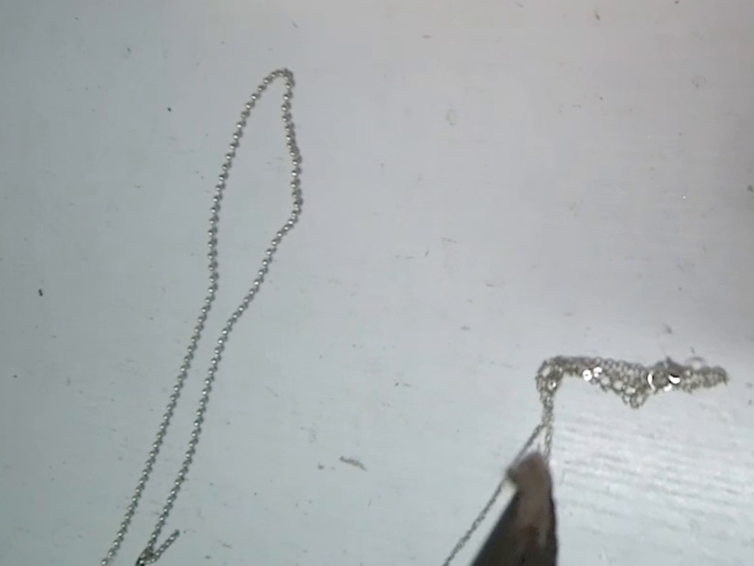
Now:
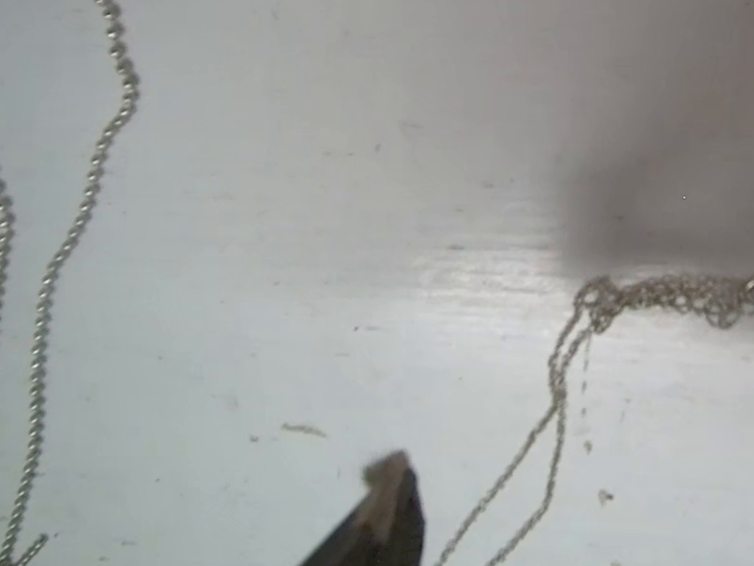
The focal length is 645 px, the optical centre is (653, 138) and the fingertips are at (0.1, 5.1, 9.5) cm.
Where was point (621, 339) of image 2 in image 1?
[565, 409]
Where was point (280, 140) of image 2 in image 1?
[372, 245]
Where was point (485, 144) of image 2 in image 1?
[490, 256]
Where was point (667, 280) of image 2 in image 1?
[598, 363]
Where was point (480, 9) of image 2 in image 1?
[495, 167]
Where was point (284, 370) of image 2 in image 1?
[348, 413]
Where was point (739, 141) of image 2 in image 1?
[647, 263]
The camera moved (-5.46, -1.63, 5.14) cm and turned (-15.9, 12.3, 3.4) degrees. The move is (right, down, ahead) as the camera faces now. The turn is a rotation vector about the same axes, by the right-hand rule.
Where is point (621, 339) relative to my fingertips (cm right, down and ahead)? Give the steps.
In image 1: (565, 409)
Lens distortion: small
Without the rotation = (565, 409) rotated by (15.9, -12.3, -3.4) degrees = (440, 232)
Shift in x = 440 - 621 = -181 px
Pixels from centre = 440 - 653 = -213 px
Depth = (focal length * move right - pixels from centre * move ahead) / shift = (645 * (-5.46) - (-213) * 5.14) / (-181) = (-3521.7 - (-1094.82)) / (-181) = -2426.88 / (-181) = 13.4 cm
Right of the camera ≈ -0.7 cm
Down from the camera ≈ 3.9 cm
Offset = (right, down, depth) - fingertips = (-0.7, 3.9, 13.4) - (0.1, 5.1, 9.5) = (-0.8, -1.2, 3.9) cm
Is that point where the fingertips would close? no
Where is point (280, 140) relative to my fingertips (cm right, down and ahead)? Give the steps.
In image 1: (372, 245)
Lens distortion: small
Without the rotation = (372, 245) rotated by (15.9, -12.3, -3.4) degrees = (194, 89)
Shift in x = 194 - 280 = -86 px
Pixels from centre = 194 - 653 = -459 px
Depth = (focal length * move right - pixels from centre * move ahead) / shift = (645 * (-5.46) - (-459) * 5.14) / (-86) = (-3521.7 - (-2359.26)) / (-86) = -1162.44 / (-86) = 13.5 cm
Right of the camera = (x - centre x) * depth / focal length = (280 - 653) * 13.5 / 645 = -7.8 cm
Down from the camera = (y - centre y) * depth / focal length = (140 - 138) * 13.5 / 645 = 0.0 cm
Offset = (right, down, depth) - fingertips = (-7.8, 0.0, 13.5) - (0.1, 5.1, 9.5) = (-7.9, -5.1, 4.0) cm
Is that point where the fingertips would close? no
